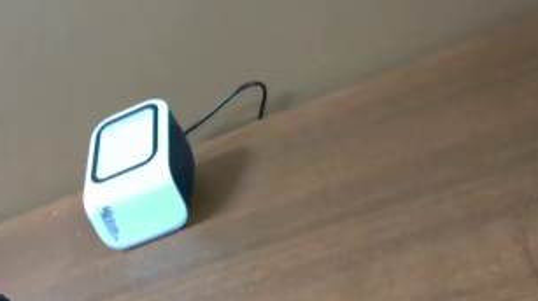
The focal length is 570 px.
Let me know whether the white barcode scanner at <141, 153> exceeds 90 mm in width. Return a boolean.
True

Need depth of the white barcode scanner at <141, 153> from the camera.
52.2 cm

